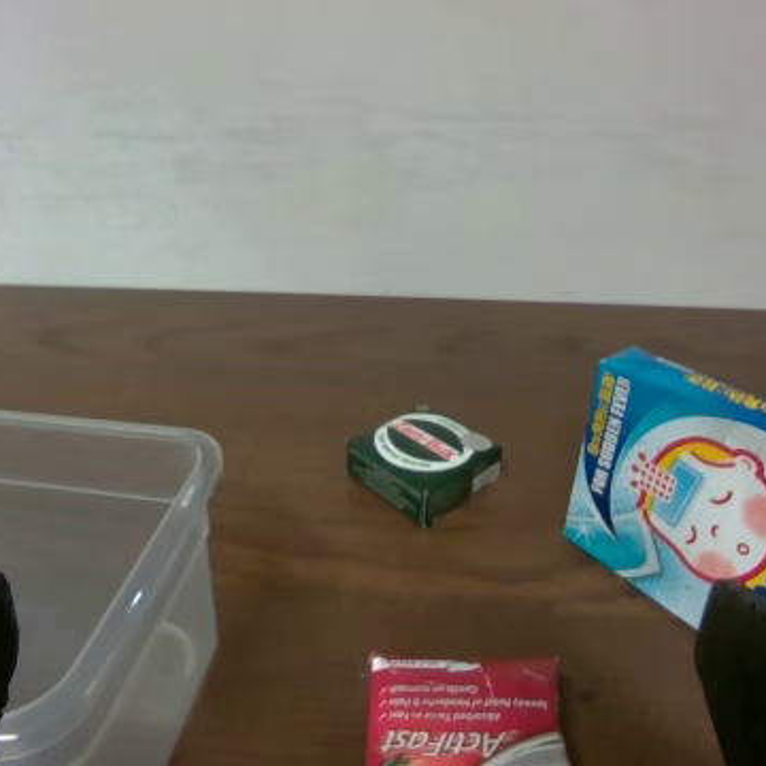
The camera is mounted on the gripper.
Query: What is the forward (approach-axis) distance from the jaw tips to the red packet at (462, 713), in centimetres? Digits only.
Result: 9.2
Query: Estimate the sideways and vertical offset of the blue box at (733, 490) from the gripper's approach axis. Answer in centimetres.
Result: right 14.8 / down 8.1
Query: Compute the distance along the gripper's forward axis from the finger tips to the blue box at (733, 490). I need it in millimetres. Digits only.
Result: 158
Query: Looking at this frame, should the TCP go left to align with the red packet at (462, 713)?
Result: nope
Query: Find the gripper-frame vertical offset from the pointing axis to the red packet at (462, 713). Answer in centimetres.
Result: down 12.7
